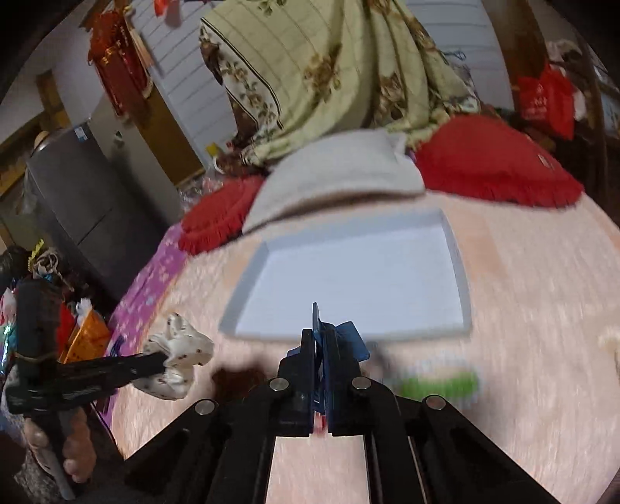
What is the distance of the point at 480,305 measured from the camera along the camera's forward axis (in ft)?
0.75

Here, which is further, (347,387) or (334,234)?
(334,234)

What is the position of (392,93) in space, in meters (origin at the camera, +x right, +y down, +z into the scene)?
(0.303, -0.688, 0.674)

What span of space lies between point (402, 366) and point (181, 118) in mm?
1573

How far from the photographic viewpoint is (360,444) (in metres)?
0.18

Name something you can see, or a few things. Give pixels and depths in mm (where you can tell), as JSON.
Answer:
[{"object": "blue rectangular hair clip", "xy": [345, 335]}, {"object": "scrunchie", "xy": [175, 363], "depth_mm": 170}, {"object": "tray", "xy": [361, 283], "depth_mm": 327}, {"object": "green bead bracelet", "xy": [440, 384]}]

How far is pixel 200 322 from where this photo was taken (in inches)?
16.41

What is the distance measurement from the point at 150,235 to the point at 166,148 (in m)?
0.61

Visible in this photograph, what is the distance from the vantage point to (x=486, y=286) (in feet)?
0.78

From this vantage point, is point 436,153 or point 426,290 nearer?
point 426,290

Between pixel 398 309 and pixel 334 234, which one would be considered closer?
pixel 398 309

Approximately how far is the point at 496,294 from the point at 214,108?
142.4cm

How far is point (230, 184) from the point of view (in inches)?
27.49

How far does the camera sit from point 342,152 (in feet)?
1.50

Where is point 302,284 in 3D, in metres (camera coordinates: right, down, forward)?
(-0.015, 0.014, 0.375)

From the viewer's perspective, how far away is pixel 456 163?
0.37m

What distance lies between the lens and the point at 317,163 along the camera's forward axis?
18.62 inches

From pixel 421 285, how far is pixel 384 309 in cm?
5.8
